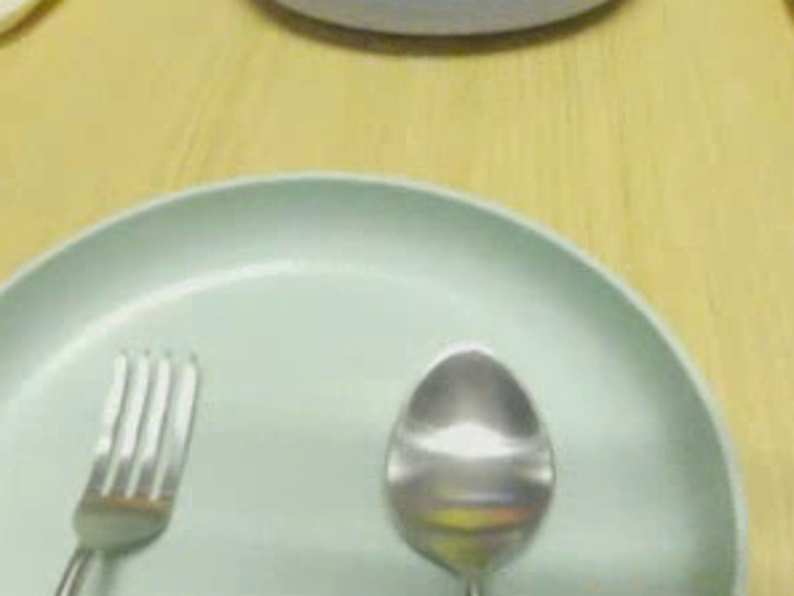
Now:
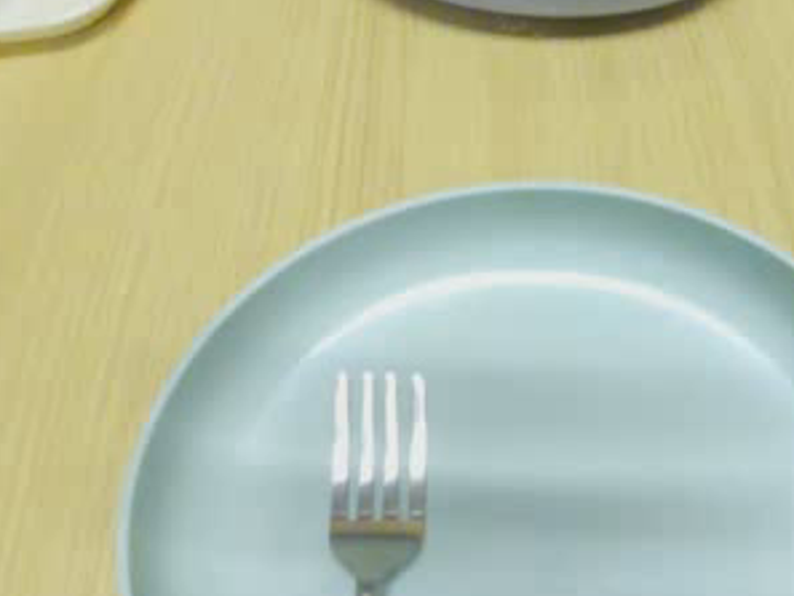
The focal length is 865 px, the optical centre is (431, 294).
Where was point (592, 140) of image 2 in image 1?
[434, 151]
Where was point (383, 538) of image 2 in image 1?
[124, 514]
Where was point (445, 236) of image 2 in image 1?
[242, 228]
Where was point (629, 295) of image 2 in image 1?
[426, 295]
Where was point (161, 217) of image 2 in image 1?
[10, 209]
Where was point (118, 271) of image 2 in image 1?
out of view
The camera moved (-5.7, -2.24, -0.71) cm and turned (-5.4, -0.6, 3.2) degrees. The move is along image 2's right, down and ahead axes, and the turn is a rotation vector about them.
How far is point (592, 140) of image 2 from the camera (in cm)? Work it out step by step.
In image 1: (434, 151)
Lens distortion: too large to triangulate
Estimated depth ≈ 30.1 cm
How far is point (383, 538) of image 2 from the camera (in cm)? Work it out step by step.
In image 1: (124, 514)
Lens distortion: too large to triangulate
Estimated depth ≈ 20.8 cm
